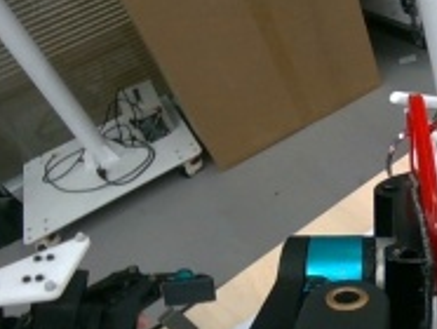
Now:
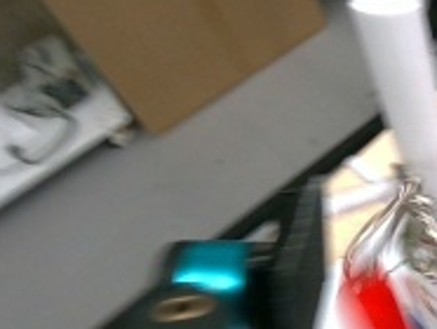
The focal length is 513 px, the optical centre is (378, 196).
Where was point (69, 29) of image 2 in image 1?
[166, 72]
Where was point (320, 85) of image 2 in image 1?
[372, 135]
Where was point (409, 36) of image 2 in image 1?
out of view
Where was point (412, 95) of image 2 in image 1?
out of view
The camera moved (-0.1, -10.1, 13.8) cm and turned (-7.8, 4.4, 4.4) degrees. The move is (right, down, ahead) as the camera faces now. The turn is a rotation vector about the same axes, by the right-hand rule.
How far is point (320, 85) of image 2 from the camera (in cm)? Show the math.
Same point in image 1: (372, 135)
Lens distortion: small
Without the rotation = (372, 135) rotated by (7.8, -4.4, -4.4) degrees = (324, 64)
Disparity in y = 64 - 85 = -21 px
Pixels from centre = 64 - 196 = -132 px
Depth = (focal length · move down - pixels from centre · move ahead) / disparity = (513 · (-10.1) - (-132) · 13.8) / (-21) = (-5181.3 - (-1821.6)) / (-21) = -3359.7 / (-21) = 160.0 cm
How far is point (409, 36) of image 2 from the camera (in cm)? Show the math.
Same point in image 1: out of view, so can't triangulate
Estimated depth ≈ 14.5 cm
